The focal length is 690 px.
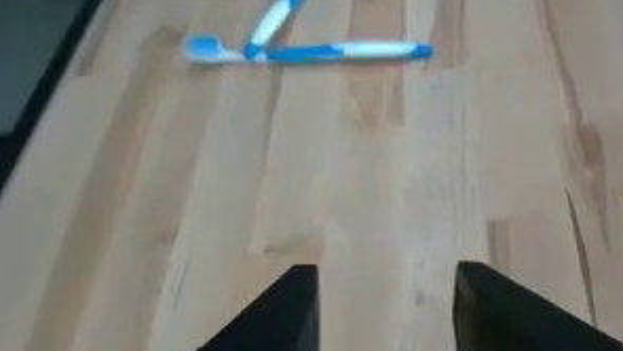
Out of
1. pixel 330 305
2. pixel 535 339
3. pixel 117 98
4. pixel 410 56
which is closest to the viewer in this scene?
pixel 535 339

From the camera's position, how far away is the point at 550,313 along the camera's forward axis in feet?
0.275

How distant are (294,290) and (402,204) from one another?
0.293 meters

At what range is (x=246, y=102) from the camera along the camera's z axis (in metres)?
0.474

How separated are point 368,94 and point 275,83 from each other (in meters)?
0.071

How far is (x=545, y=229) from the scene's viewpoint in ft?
1.135

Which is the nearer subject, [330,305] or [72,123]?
[330,305]

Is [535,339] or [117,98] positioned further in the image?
[117,98]

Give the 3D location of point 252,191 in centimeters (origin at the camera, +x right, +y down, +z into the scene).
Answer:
(-3.5, 0.9, 41.5)

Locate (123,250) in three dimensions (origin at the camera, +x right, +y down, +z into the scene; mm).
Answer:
(-110, 44, 407)

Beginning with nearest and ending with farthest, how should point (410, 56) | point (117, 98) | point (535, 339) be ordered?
point (535, 339) < point (410, 56) < point (117, 98)

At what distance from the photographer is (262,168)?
426mm

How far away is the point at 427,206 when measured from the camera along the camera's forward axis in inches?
14.77

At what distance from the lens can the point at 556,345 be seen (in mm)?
75

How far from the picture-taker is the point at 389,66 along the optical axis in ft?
1.522

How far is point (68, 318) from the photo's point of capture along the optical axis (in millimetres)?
383

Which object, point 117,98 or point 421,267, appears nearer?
point 421,267

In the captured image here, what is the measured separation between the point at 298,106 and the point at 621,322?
241mm

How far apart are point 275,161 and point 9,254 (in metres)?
0.174

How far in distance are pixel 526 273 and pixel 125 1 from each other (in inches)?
17.19

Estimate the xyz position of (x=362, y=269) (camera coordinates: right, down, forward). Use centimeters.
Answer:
(2.7, 4.9, 35.7)

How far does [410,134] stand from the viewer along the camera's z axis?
41.5 centimetres

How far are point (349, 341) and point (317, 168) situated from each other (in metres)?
0.120
